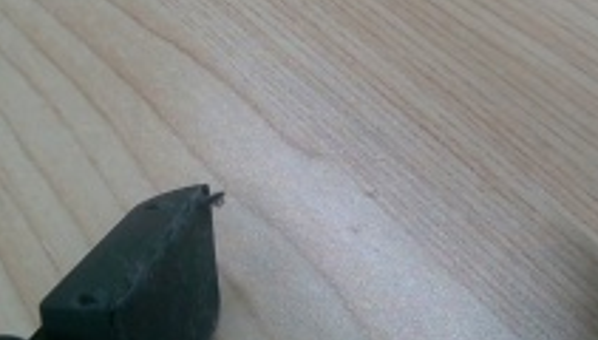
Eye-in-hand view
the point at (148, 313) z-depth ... 65 millimeters
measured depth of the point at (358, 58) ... 134 millimeters
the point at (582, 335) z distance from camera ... 97 millimeters
